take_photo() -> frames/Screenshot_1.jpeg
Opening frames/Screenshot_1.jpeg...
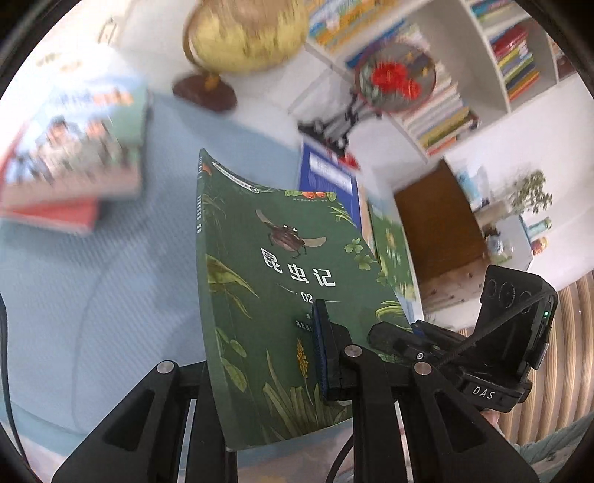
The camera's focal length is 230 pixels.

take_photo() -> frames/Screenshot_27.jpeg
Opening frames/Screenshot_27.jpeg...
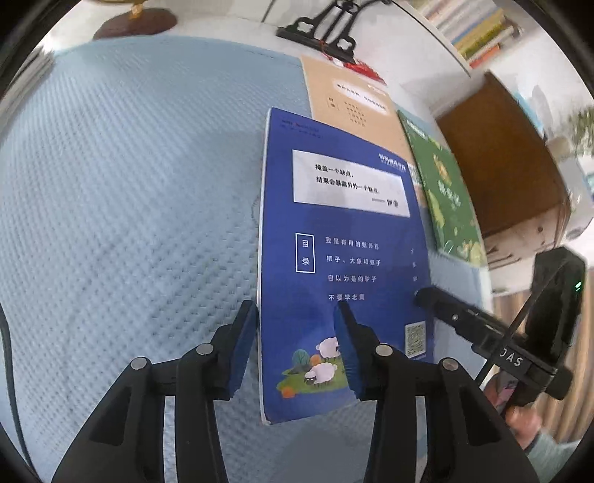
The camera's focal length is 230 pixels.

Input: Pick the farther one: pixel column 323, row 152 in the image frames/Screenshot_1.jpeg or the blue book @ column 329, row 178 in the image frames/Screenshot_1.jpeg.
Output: From the camera's viewpoint, the farther of pixel column 323, row 152 in the image frames/Screenshot_1.jpeg and the blue book @ column 329, row 178 in the image frames/Screenshot_1.jpeg is pixel column 323, row 152 in the image frames/Screenshot_1.jpeg.
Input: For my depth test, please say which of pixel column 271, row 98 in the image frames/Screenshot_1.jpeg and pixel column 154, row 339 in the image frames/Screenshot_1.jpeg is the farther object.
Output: Seen from the camera, of pixel column 271, row 98 in the image frames/Screenshot_1.jpeg and pixel column 154, row 339 in the image frames/Screenshot_1.jpeg the further one is pixel column 271, row 98 in the image frames/Screenshot_1.jpeg.
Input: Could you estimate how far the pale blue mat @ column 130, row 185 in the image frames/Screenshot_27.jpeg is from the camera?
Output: Relative to the camera, the pale blue mat @ column 130, row 185 in the image frames/Screenshot_27.jpeg sits at a depth of 4.6 inches.
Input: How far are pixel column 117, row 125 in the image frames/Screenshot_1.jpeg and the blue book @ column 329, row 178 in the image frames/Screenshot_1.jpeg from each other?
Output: In the real scene, pixel column 117, row 125 in the image frames/Screenshot_1.jpeg and the blue book @ column 329, row 178 in the image frames/Screenshot_1.jpeg are separated by 15.8 inches, point to point.
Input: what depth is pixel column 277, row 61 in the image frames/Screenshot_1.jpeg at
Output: The depth at pixel column 277, row 61 in the image frames/Screenshot_1.jpeg is 10.4 inches.
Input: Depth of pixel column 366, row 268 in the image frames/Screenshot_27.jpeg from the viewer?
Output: The range from the camera to pixel column 366, row 268 in the image frames/Screenshot_27.jpeg is 6.4 inches.
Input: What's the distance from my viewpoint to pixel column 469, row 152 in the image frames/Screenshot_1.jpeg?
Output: The range from the camera to pixel column 469, row 152 in the image frames/Screenshot_1.jpeg is 24.2 inches.
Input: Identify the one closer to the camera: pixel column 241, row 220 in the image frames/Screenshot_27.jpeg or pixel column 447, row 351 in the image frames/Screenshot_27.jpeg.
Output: Comparing pixel column 241, row 220 in the image frames/Screenshot_27.jpeg and pixel column 447, row 351 in the image frames/Screenshot_27.jpeg, the smaller distance from the camera belongs to pixel column 241, row 220 in the image frames/Screenshot_27.jpeg.
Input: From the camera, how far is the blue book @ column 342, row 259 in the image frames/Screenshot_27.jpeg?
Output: Relative to the camera, the blue book @ column 342, row 259 in the image frames/Screenshot_27.jpeg sits at a depth of 6.2 inches.
